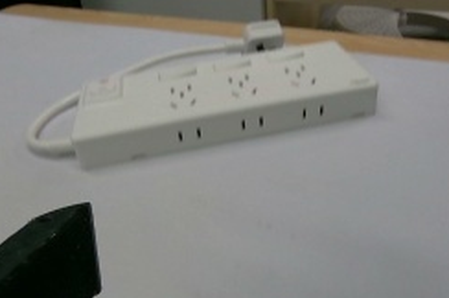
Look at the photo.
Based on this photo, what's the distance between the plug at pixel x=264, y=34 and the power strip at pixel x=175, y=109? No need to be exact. 13 centimetres
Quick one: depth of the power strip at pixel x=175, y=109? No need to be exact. 27 centimetres
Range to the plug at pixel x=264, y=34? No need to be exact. 35 centimetres
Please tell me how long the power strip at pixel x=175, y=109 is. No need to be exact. 21 centimetres
